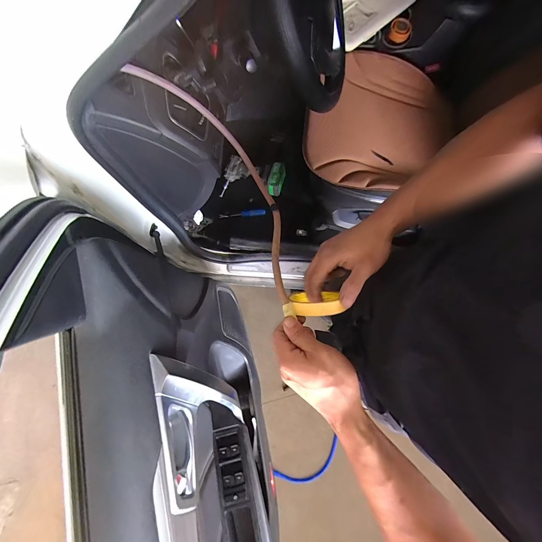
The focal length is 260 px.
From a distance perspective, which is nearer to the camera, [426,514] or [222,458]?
[426,514]

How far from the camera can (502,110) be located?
329mm

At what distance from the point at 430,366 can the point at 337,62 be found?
62.7cm

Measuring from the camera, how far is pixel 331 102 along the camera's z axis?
544mm

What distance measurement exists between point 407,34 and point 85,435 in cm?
129.0

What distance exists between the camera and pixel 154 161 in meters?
0.50

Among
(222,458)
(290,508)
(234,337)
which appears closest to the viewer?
(222,458)

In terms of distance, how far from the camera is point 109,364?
32.7cm

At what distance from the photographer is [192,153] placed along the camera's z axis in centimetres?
47.1

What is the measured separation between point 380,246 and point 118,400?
391mm

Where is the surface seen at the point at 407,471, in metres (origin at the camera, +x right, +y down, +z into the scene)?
(0.146, 0.215, 0.280)

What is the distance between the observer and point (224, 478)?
0.51 meters

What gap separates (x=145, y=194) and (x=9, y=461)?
1.61m

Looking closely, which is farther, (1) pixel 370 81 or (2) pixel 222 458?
(1) pixel 370 81

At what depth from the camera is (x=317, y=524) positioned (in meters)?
1.26

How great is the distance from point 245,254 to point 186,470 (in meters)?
0.74

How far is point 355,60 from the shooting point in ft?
2.67

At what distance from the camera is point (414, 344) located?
28.3 cm

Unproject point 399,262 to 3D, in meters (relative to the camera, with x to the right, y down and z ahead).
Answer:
(0.174, -0.011, 0.354)

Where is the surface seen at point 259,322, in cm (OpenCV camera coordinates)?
(-6.3, 27.7, 140.2)

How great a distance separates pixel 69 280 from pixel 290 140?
105.4cm

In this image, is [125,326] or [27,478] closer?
[125,326]

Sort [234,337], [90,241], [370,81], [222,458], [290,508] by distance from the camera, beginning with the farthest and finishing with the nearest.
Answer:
1. [290,508]
2. [370,81]
3. [234,337]
4. [222,458]
5. [90,241]
